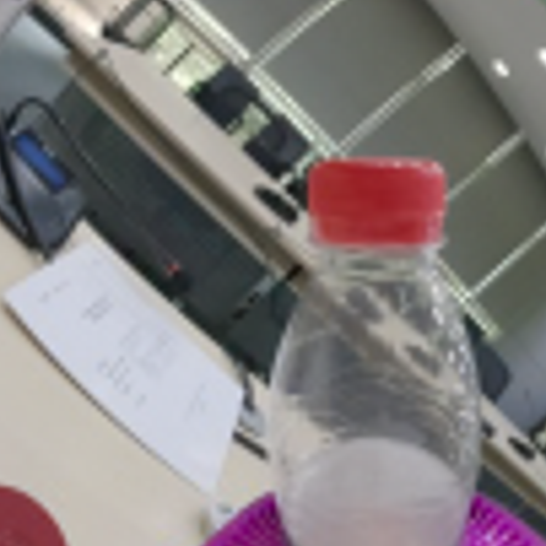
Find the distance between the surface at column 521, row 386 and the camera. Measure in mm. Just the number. 3751
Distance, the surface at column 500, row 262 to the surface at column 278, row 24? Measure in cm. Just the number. 402.6
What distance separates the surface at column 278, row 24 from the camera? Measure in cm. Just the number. 439.5
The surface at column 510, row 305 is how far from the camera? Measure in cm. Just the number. 588.5
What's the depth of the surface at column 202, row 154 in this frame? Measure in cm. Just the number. 168.8
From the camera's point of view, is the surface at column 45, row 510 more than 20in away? nope
